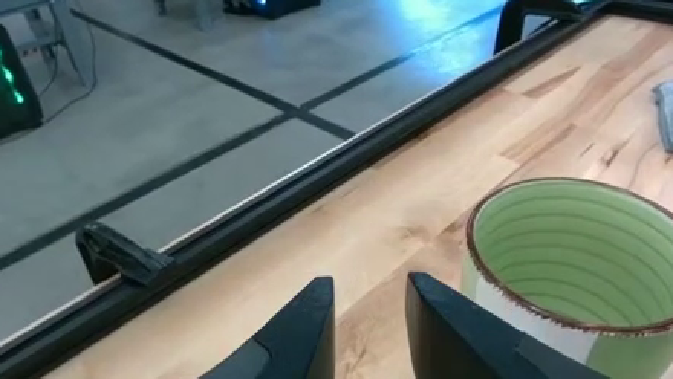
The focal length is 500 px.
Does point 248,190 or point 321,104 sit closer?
point 248,190

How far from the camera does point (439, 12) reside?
3281 mm

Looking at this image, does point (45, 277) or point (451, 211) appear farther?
point (45, 277)

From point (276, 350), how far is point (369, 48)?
2.918 m

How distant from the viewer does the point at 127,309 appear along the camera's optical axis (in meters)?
0.303

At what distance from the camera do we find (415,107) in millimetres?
486

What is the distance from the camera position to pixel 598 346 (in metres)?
0.163

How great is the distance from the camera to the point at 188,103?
2425 millimetres

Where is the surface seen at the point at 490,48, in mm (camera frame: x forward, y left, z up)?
(2769, -839, 773)

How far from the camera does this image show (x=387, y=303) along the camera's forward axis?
0.308 m

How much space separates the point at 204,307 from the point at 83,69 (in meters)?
2.896

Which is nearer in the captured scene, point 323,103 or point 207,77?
point 323,103

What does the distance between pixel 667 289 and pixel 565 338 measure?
6.4 cm

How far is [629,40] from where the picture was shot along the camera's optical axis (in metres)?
0.630

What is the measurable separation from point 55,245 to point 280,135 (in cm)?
95.5

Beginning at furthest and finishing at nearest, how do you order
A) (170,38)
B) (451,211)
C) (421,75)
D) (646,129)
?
(170,38)
(421,75)
(646,129)
(451,211)

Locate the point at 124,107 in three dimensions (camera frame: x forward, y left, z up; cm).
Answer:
(242.2, 104.5, 40.2)

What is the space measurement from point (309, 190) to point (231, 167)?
5.221 feet

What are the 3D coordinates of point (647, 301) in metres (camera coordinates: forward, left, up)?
(0.210, -0.132, -0.048)

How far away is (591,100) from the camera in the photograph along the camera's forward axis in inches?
20.11

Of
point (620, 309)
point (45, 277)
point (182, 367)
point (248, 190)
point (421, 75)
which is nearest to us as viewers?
point (620, 309)

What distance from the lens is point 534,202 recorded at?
0.742 feet

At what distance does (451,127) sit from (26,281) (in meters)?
1.525
